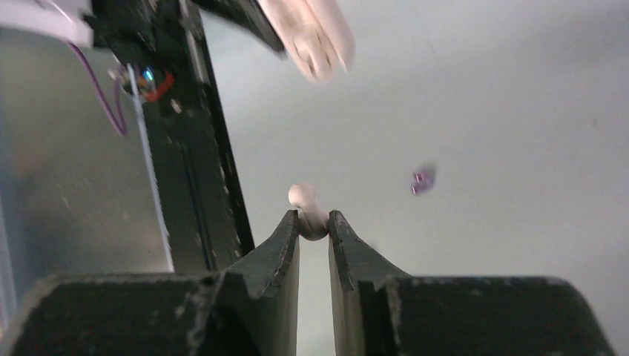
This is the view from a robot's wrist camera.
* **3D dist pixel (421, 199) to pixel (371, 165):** 7.8 cm.
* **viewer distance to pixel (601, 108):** 36.7 cm.
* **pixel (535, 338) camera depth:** 3.0 cm.
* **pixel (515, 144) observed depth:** 38.7 cm.
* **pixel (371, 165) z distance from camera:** 42.9 cm.
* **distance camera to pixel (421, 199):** 41.2 cm.
